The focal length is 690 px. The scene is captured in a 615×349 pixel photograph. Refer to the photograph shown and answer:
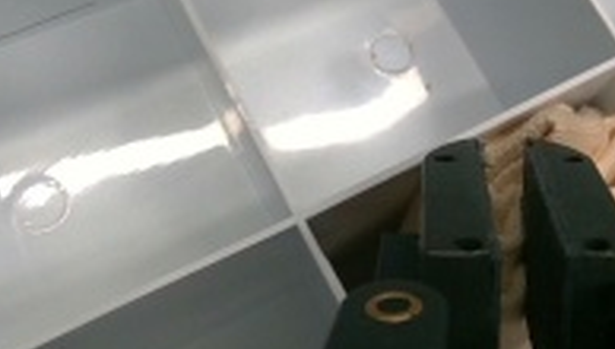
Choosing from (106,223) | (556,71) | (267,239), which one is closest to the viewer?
(267,239)

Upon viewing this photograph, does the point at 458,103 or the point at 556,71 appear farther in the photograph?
the point at 458,103

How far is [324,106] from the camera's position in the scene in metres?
0.165

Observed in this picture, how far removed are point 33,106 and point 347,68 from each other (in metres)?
0.070

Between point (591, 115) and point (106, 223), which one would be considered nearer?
point (591, 115)

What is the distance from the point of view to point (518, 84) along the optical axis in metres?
0.150

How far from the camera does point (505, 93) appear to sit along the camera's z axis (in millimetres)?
158

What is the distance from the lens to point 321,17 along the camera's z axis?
0.564ft

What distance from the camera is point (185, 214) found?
0.517ft

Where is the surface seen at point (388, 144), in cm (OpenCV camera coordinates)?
(1.9, -0.7, 16.2)

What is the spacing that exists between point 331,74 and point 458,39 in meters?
0.033

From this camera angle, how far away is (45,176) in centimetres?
16.1

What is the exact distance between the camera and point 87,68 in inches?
6.60

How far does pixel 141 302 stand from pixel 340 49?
0.090 m

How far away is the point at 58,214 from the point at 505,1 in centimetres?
10.5

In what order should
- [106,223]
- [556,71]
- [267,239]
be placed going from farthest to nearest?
[106,223], [556,71], [267,239]

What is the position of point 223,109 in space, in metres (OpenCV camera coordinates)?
(-0.017, -0.014, 0.153)

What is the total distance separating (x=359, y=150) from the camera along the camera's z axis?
0.529 feet

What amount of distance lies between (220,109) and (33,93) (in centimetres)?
4.1

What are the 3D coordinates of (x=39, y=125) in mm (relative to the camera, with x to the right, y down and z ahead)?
(-57, -11, 164)

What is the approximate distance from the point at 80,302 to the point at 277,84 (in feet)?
0.208

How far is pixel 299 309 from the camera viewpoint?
15.1cm

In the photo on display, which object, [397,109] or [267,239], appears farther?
[397,109]
